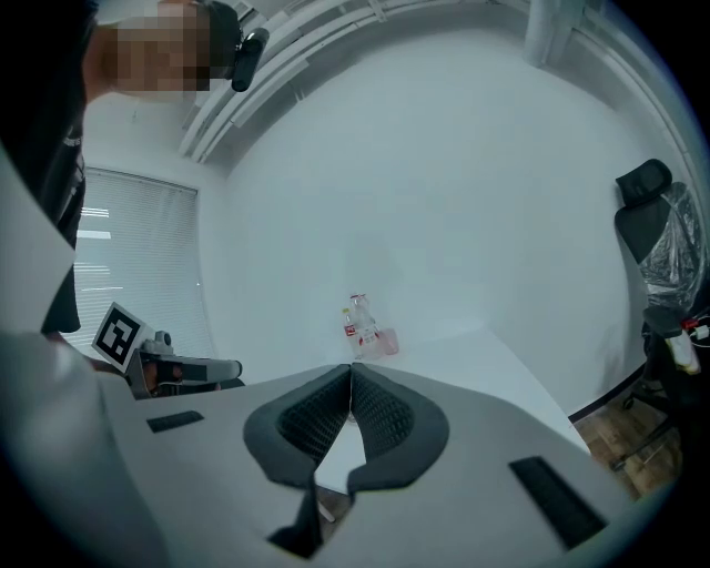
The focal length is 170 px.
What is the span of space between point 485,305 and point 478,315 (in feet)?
0.156

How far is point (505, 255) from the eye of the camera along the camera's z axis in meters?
0.523

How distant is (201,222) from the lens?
1083mm

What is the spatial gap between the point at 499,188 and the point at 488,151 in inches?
7.29

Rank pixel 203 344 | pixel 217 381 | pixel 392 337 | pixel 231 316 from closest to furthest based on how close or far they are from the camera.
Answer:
pixel 217 381, pixel 392 337, pixel 203 344, pixel 231 316

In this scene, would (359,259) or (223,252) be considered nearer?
(359,259)

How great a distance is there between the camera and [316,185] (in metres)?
0.848

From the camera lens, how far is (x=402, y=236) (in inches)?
26.93

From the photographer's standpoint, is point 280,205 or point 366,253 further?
point 280,205

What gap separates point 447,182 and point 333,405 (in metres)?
0.814

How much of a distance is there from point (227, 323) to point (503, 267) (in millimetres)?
1819

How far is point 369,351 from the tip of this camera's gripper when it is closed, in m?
0.637

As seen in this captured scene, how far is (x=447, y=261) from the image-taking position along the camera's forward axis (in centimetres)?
61.6

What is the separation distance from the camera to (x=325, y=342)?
84.9cm

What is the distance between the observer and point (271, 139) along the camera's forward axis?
1.025 m

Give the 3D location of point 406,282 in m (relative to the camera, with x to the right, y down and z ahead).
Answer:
(0.219, 0.002, 0.685)

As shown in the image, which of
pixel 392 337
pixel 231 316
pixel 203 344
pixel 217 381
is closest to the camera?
pixel 217 381

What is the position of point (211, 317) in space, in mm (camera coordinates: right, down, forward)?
(-1053, 265, 1006)

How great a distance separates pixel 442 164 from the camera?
594mm

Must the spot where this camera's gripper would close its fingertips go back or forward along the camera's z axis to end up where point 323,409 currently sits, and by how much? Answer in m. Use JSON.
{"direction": "back", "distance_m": 0.036}

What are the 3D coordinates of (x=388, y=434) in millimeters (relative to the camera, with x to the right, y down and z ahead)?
(16, 69, 60)

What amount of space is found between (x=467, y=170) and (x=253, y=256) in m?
1.332

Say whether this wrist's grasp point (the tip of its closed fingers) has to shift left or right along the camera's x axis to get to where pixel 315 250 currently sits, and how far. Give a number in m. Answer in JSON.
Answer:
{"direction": "left", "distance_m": 0.195}

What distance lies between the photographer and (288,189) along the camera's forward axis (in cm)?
93.3

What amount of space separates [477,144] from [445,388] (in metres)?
0.944

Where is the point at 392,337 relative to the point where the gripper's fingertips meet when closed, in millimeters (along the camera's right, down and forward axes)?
(167, 184, 576)

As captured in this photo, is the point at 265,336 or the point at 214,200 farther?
the point at 214,200
